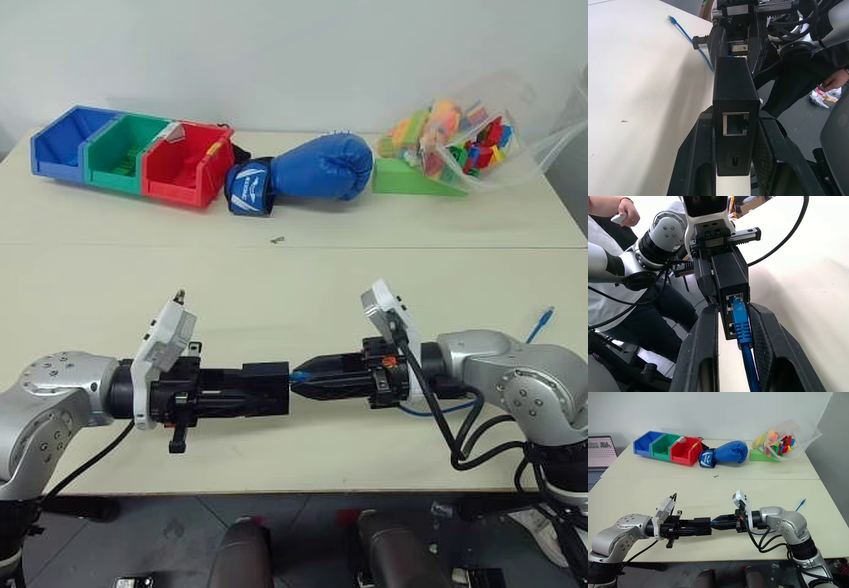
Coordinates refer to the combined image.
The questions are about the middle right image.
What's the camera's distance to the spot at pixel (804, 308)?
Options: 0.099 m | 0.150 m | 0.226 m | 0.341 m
0.226 m
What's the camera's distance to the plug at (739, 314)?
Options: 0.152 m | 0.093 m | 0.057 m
0.093 m
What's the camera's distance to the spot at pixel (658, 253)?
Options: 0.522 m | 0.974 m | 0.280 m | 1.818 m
0.280 m
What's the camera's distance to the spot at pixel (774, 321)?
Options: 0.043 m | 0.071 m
0.071 m
